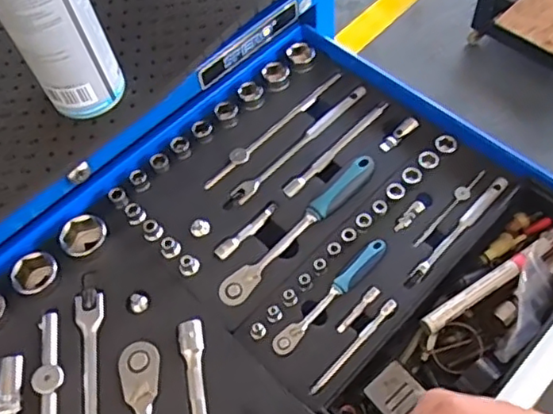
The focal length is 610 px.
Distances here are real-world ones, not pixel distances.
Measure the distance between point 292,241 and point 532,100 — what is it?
4.857ft

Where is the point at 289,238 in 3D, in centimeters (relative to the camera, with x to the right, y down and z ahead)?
(1.1, 2.8, 54.7)

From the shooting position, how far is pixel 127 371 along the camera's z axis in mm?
496

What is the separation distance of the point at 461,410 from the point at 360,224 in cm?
30.2

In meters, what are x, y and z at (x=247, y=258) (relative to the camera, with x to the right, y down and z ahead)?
(-0.025, 0.046, 0.544)

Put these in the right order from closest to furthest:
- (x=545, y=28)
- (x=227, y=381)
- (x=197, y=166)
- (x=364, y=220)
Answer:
(x=227, y=381)
(x=364, y=220)
(x=197, y=166)
(x=545, y=28)

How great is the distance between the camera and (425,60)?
6.307ft

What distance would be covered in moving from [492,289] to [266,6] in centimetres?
33.1

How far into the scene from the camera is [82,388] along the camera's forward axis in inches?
19.54

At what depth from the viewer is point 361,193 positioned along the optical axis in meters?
0.56

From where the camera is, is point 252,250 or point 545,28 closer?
point 252,250

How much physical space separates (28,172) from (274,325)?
24.4 cm

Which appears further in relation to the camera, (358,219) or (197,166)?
(197,166)

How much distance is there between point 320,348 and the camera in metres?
0.49

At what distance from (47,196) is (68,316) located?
11.8 cm

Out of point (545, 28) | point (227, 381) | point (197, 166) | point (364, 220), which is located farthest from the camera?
point (545, 28)

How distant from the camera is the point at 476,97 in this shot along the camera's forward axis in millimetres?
1870

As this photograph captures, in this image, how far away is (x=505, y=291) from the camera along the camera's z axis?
51.0 centimetres

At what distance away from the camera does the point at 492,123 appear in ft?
6.11

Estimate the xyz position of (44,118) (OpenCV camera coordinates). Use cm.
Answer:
(-20.7, -7.9, 54.5)

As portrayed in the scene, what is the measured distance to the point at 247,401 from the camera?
0.48 meters

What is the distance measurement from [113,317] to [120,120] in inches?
6.80

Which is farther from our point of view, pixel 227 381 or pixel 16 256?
pixel 16 256
